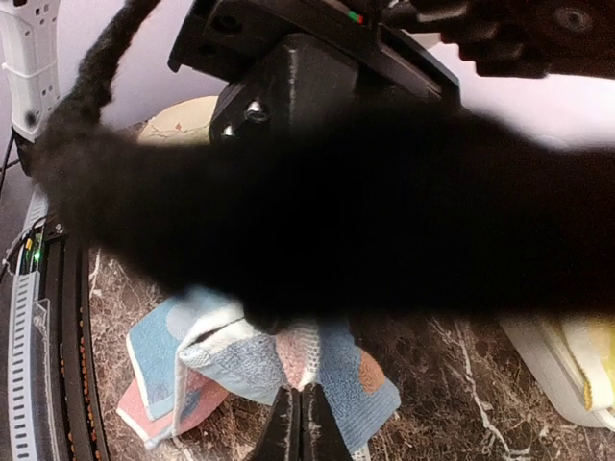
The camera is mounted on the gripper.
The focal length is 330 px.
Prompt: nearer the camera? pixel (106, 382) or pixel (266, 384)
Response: Pixel (266, 384).

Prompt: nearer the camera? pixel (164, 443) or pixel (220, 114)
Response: Pixel (220, 114).

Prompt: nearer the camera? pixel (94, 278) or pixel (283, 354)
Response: Pixel (283, 354).

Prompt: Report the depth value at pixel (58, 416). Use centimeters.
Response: 23.1 centimeters.

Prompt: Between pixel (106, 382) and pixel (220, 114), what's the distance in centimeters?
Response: 29.1 centimeters.

